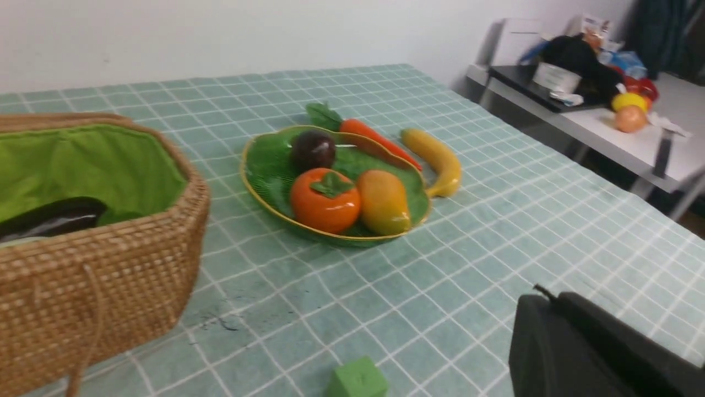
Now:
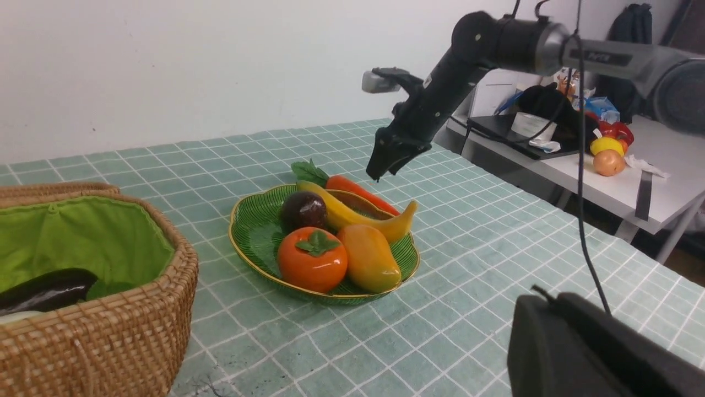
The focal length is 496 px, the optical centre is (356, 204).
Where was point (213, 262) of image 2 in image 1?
[224, 199]
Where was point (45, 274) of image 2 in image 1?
[56, 201]
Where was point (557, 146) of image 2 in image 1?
[579, 100]
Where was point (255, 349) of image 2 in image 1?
[263, 285]
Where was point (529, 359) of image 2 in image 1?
on the gripper
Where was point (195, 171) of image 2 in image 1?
[207, 108]
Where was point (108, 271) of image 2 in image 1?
[119, 201]
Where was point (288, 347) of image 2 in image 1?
[297, 285]
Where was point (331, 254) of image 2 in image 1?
[344, 196]
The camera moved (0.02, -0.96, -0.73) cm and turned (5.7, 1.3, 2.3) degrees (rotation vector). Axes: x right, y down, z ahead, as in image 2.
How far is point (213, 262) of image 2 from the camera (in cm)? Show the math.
Match in image 1: (224, 199)
Lens distortion: small
With the camera's turn undone = (224, 199) rotated by (-5.7, -1.3, -2.3) degrees = (212, 254)
Disparity in y = 254 - 262 = -8 px, too small to triangulate
Depth: about 62.1 cm
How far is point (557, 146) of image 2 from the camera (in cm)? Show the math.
Match in image 1: (579, 100)
Lens distortion: small
With the camera's turn undone = (579, 100) rotated by (-5.7, -1.3, -2.3) degrees = (559, 143)
Disparity in y = 143 - 146 = -3 px, too small to triangulate
Depth: about 133.2 cm
